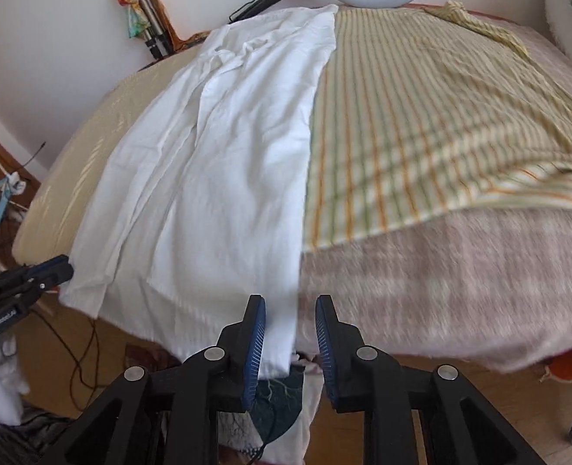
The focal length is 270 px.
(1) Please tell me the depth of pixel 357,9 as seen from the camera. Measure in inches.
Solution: 13 in
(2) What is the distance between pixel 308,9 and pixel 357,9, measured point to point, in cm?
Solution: 9 cm
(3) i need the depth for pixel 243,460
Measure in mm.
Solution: 336 mm
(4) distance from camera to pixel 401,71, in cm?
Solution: 21 cm
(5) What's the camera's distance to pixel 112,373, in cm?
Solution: 57 cm
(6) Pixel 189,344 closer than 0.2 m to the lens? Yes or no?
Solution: yes
